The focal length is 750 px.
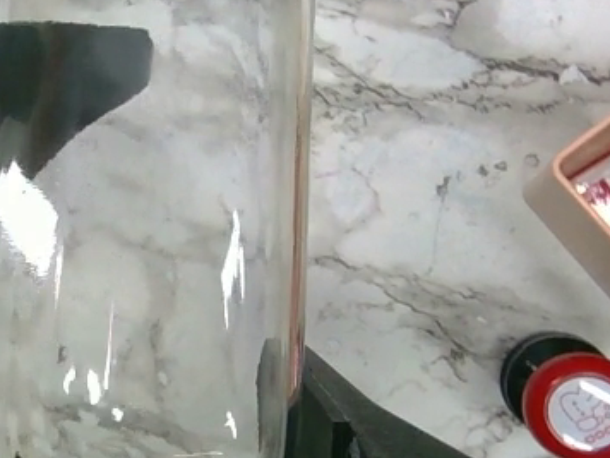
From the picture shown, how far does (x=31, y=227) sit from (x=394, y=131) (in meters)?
0.26

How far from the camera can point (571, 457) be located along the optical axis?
0.25m

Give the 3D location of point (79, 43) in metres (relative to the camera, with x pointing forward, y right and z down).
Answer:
(0.101, -0.031, -0.026)

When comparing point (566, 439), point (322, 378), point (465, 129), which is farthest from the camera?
point (465, 129)

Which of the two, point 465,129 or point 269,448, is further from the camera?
point 465,129

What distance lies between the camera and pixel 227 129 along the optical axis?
0.10 metres

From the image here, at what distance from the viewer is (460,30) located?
1.115ft

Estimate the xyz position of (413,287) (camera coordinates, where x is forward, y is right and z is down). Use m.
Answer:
(0.337, 0.045, 0.026)

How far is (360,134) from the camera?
34.4 cm

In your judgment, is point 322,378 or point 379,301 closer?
point 322,378

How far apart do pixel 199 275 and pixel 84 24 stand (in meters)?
0.04

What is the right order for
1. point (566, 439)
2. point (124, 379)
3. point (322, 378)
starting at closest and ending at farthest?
1. point (124, 379)
2. point (322, 378)
3. point (566, 439)

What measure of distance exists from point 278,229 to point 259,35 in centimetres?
2.8

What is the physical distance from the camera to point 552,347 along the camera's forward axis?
0.30 m

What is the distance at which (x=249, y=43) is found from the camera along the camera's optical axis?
0.356ft

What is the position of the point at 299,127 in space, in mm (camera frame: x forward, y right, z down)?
(116, -1, -15)

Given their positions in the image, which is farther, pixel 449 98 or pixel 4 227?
pixel 449 98

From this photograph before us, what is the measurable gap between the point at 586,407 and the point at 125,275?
0.20 metres

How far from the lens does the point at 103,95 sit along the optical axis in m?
0.10

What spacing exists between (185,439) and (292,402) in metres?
0.02

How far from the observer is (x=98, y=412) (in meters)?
0.10

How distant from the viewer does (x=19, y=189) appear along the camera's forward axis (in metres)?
0.10
